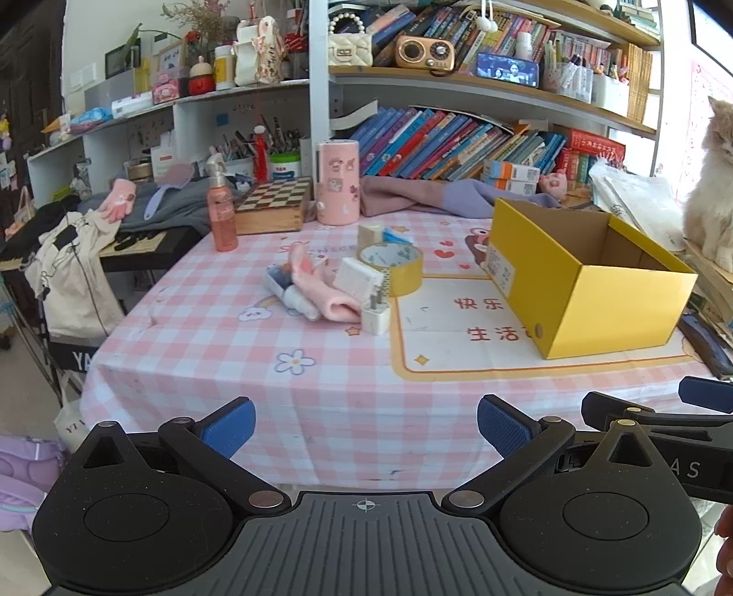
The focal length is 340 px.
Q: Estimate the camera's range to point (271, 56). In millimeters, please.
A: About 594 mm from the camera.
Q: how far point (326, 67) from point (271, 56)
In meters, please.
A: 0.136 m
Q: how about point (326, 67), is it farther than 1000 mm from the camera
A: no
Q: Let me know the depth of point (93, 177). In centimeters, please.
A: The depth is 79.3 cm.
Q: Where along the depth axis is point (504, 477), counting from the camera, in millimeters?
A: 65 mm or so.
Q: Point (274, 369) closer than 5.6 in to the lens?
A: no
